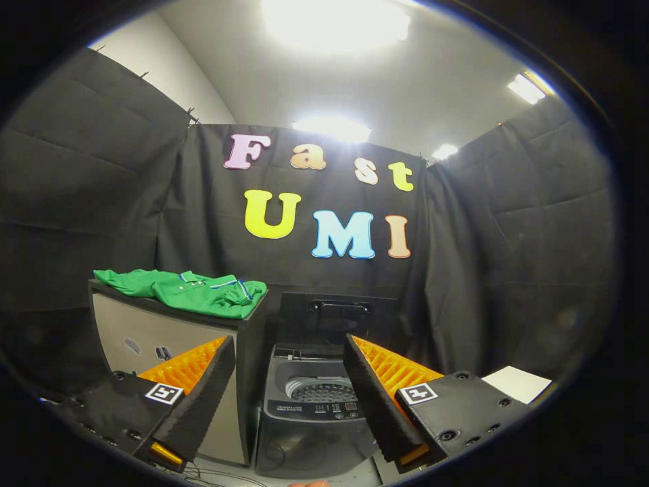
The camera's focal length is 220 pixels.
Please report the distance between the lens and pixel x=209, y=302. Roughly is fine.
33 cm
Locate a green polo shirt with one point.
x=187, y=291
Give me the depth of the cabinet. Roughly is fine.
27 cm
